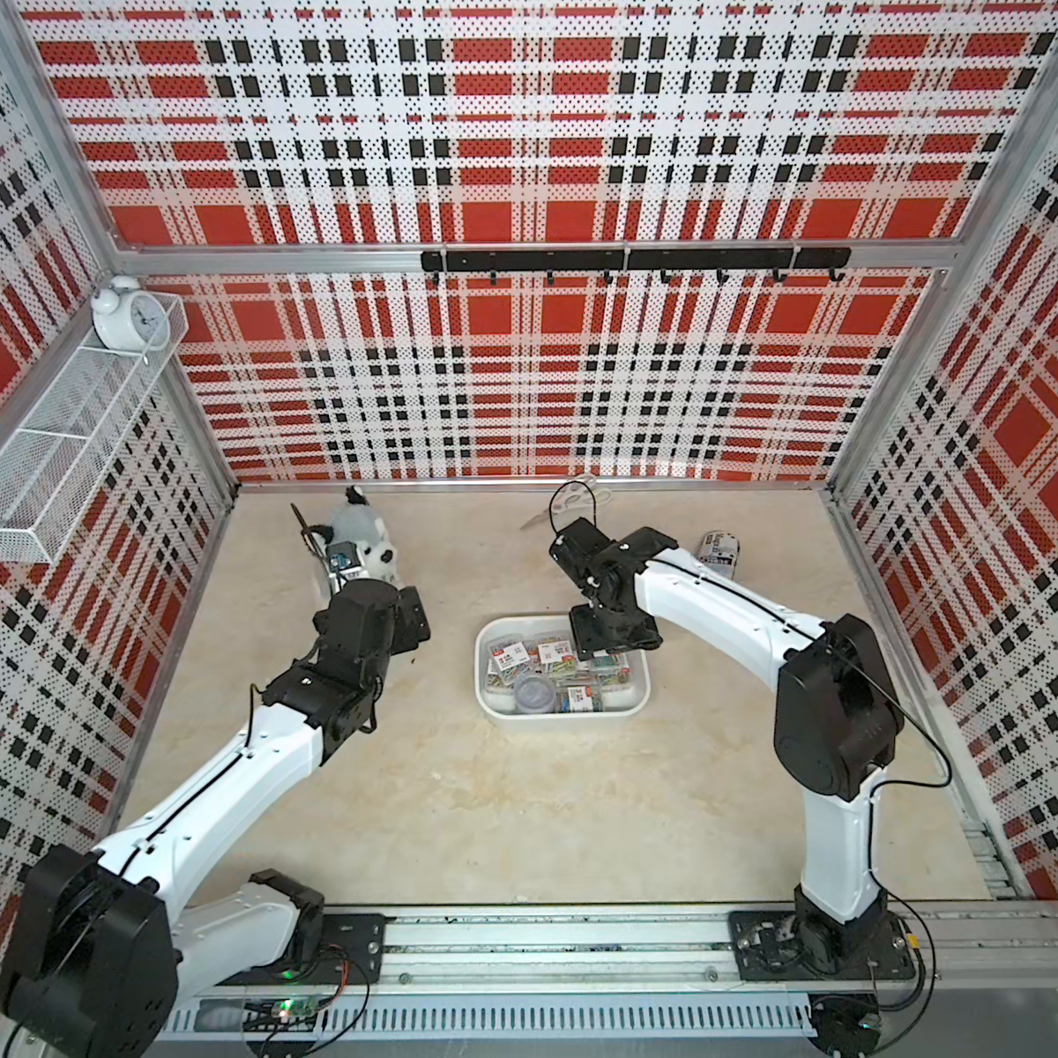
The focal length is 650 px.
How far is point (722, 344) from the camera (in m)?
1.064
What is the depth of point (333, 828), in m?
0.846
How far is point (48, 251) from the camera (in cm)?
80.3
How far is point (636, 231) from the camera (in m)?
0.910
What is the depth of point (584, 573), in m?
0.751
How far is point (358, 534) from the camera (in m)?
0.905
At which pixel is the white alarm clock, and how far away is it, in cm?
(125, 318), 81.1 cm
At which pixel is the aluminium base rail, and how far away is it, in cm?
(562, 979), 74.1 cm
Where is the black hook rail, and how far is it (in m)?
(604, 261), 0.904 m
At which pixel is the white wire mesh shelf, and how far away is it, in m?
(28, 508), 0.695 m
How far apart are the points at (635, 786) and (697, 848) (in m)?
0.105
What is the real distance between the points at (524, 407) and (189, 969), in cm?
93.2
